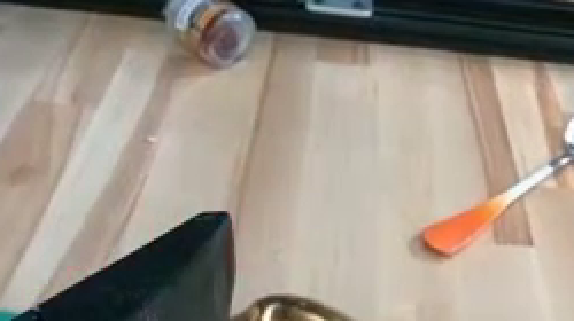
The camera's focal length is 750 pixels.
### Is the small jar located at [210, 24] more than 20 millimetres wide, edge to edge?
Yes.

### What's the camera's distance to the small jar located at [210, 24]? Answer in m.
0.503

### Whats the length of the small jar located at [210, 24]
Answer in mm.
62

